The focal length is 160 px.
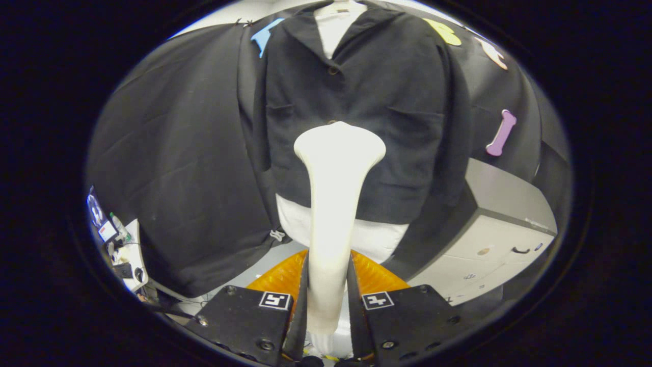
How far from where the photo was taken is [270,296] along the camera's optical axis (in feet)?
0.20

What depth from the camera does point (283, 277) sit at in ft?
0.30

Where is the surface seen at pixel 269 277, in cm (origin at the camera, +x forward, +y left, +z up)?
(8.8, 4.1, -7.0)

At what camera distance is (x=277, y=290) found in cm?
7.5

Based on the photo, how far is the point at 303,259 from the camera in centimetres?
12.1

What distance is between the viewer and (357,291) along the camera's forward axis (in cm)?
7.5

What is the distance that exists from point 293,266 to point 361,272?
0.05 metres

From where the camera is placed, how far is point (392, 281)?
0.277 ft

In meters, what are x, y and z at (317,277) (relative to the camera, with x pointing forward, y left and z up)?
(0.101, 0.010, -0.075)

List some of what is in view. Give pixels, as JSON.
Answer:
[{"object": "white mannequin torso", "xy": [336, 20]}, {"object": "black buttoned jacket", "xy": [356, 102]}, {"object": "white garment steamer", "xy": [334, 204]}]

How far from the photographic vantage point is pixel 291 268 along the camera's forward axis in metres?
0.10

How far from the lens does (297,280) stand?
0.09 metres

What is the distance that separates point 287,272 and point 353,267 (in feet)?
0.16
